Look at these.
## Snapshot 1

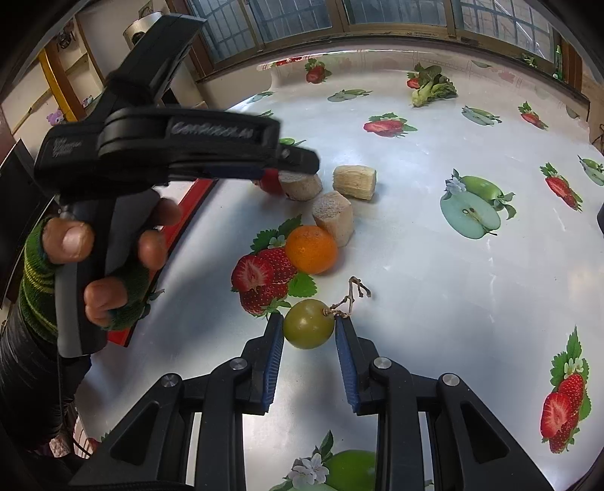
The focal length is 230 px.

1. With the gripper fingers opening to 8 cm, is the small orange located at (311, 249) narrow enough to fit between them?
yes
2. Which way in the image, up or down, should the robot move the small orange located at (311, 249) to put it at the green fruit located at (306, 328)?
down
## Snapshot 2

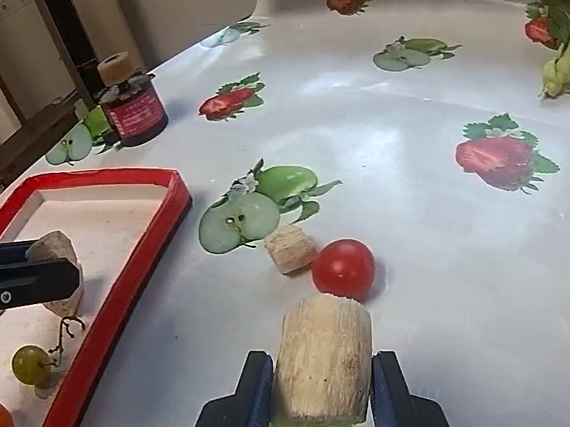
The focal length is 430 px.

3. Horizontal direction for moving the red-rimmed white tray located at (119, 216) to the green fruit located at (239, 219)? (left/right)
right
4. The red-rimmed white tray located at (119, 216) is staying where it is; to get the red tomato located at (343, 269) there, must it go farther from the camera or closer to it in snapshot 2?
farther
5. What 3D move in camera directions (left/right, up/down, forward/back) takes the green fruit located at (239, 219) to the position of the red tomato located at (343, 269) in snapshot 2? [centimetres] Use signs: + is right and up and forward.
[6.7, -3.1, -7.8]
